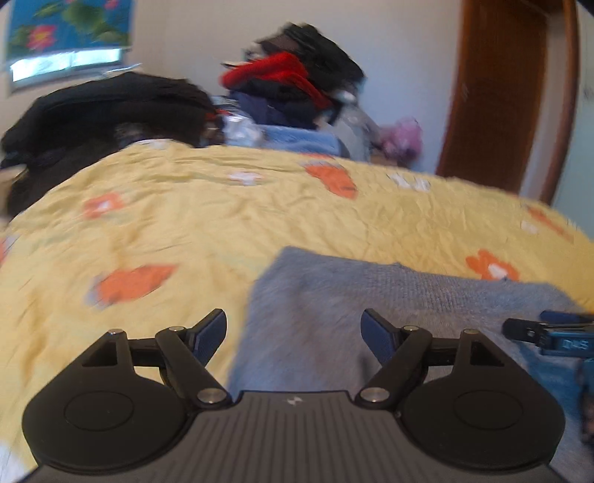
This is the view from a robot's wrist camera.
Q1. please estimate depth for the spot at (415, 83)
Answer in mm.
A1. 1829mm

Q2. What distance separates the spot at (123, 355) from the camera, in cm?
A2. 7.1cm

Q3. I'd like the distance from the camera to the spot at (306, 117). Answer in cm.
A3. 154.5cm

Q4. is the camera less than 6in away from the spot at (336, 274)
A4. nope

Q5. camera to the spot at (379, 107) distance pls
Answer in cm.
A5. 201.0cm

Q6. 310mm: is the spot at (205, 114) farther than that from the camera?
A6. yep

